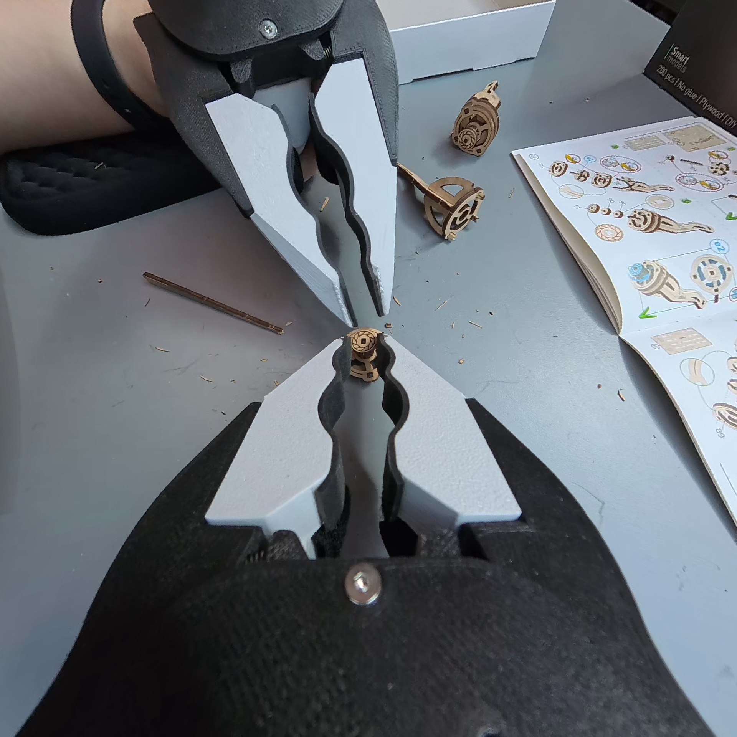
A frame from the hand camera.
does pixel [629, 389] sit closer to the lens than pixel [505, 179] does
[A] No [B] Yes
[B]

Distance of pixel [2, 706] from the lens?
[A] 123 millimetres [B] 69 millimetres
[A]

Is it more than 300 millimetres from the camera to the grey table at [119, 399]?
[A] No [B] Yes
[A]

